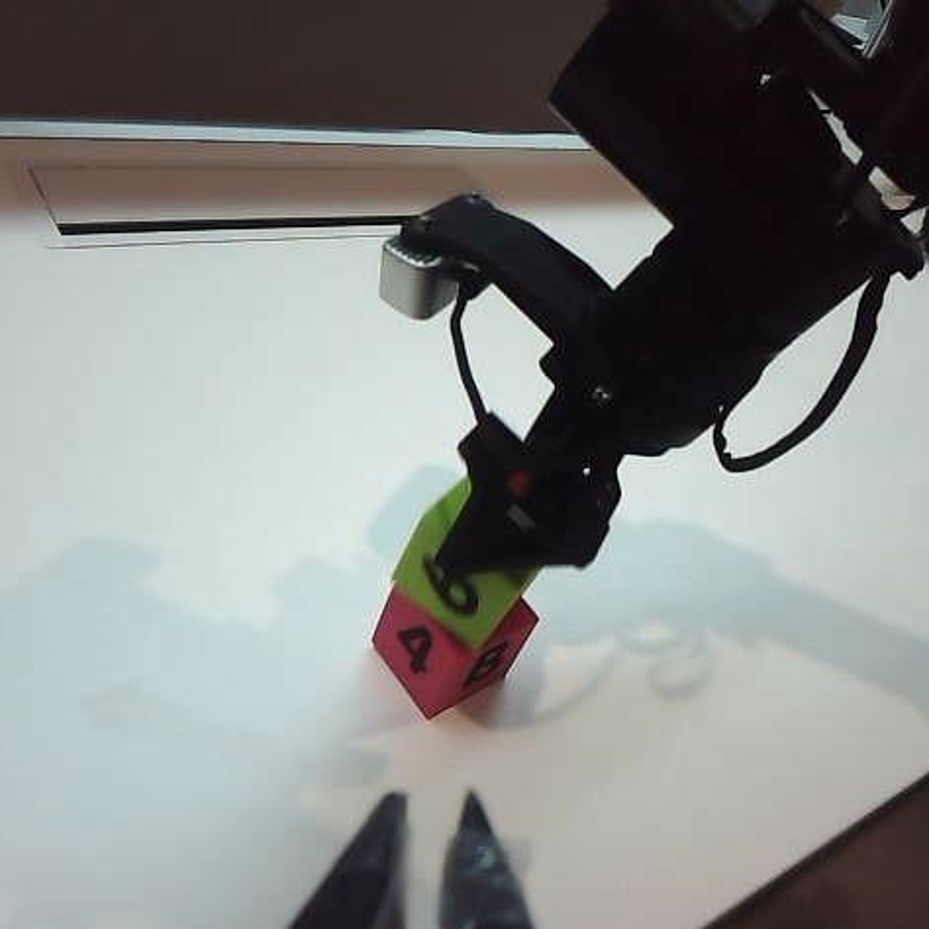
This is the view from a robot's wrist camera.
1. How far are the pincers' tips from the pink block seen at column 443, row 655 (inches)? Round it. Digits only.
12
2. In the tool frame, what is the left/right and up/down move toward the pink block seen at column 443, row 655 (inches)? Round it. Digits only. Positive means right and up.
(-1, -7)
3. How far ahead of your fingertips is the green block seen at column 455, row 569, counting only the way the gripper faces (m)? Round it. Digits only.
0.24
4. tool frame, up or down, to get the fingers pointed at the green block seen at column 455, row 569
down
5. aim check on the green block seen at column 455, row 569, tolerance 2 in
no
